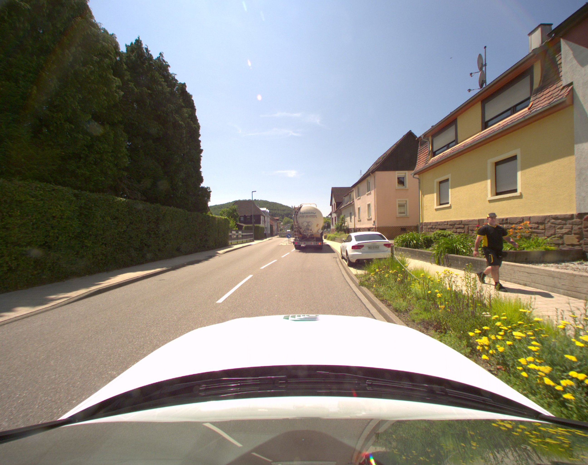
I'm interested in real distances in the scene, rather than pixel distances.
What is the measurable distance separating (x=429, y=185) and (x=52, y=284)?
1721cm

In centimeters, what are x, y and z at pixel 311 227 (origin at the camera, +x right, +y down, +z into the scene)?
(105, -31, 1727)

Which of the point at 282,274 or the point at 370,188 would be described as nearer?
the point at 282,274

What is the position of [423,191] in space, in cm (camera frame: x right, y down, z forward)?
(807, -250, 1419)

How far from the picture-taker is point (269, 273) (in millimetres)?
8048

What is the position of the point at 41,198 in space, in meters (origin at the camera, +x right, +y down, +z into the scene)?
(-6.93, -0.87, 5.95)

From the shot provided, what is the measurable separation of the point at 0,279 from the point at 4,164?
354 centimetres

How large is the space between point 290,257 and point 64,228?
390 inches

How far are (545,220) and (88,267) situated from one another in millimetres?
15302

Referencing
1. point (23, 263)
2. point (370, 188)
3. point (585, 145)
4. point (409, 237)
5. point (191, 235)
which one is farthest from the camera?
point (370, 188)

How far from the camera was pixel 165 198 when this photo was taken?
42.3 feet

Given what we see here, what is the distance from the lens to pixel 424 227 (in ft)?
46.6

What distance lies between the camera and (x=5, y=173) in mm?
6440

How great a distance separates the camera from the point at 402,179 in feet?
85.4

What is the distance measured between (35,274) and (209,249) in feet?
38.4

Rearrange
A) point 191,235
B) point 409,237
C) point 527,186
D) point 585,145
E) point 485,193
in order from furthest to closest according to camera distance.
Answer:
1. point 191,235
2. point 409,237
3. point 485,193
4. point 527,186
5. point 585,145

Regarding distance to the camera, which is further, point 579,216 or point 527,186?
point 527,186

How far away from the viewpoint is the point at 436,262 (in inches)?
331

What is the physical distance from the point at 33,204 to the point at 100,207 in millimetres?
1926

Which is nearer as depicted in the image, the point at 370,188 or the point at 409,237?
the point at 409,237

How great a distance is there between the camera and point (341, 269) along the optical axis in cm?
881

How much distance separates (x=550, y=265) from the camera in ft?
18.6

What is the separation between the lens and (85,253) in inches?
284
